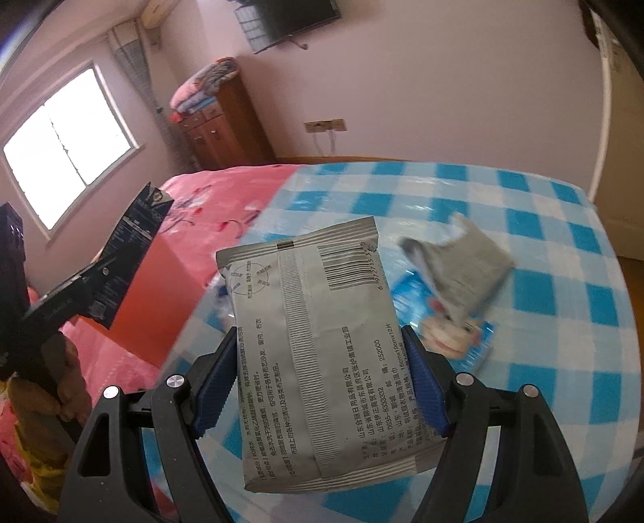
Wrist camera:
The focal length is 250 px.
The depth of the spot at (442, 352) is 170 millimetres.
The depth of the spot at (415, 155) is 1350 millimetres.
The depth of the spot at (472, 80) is 785 millimetres.
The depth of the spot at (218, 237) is 644 millimetres.
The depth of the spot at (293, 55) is 1157 millimetres.
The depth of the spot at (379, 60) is 967 millimetres.
